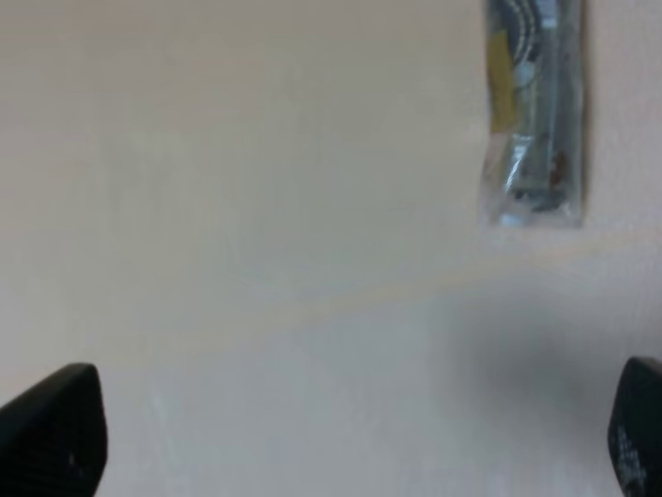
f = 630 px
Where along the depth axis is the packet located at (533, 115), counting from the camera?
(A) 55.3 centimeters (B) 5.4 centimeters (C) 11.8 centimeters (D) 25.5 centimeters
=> (D) 25.5 centimeters
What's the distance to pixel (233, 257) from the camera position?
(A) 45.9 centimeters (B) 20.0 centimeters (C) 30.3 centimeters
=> (C) 30.3 centimeters
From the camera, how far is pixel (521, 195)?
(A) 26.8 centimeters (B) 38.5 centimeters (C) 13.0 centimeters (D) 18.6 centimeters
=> (A) 26.8 centimeters
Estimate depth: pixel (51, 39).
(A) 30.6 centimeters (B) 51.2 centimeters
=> (A) 30.6 centimeters
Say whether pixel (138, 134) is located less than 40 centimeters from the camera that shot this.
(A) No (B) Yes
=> (B) Yes
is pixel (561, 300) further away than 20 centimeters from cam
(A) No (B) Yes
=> (B) Yes
